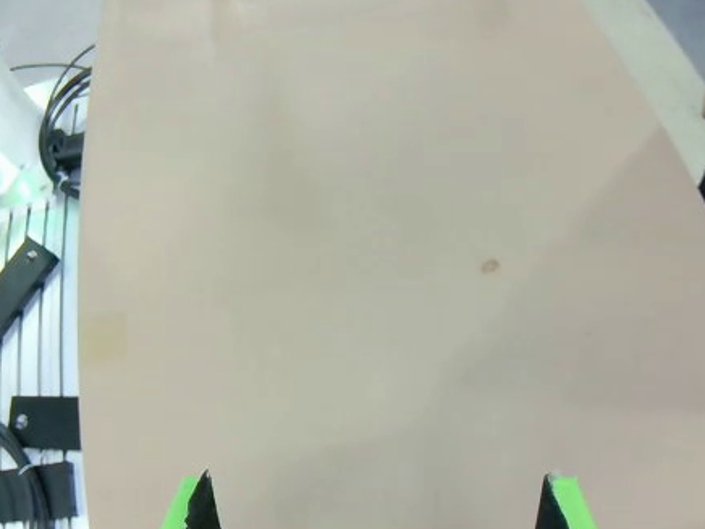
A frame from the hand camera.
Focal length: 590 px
point 256,12 depth value: 652 millimeters
more remote of point 377,402 and point 416,88: Point 416,88
lens-to-point 316,298 distance: 472 millimeters
real distance point 416,88 to point 377,402: 323 millimeters
farther from camera (point 340,93 vs point 388,434): Point 340,93
